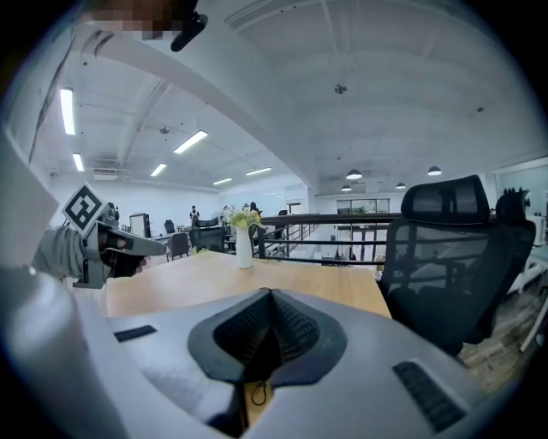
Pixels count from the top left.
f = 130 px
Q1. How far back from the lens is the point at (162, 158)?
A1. Roughly 3.21 metres

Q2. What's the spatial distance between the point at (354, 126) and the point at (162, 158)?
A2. Roughly 5.80 metres

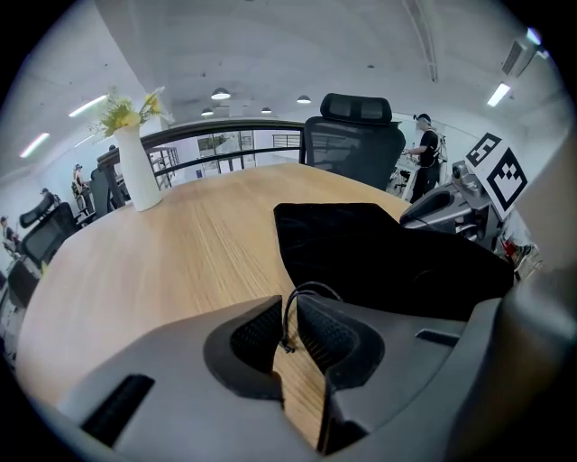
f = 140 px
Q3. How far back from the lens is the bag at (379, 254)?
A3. Roughly 0.17 metres

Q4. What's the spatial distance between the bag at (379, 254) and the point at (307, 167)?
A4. Roughly 0.55 metres

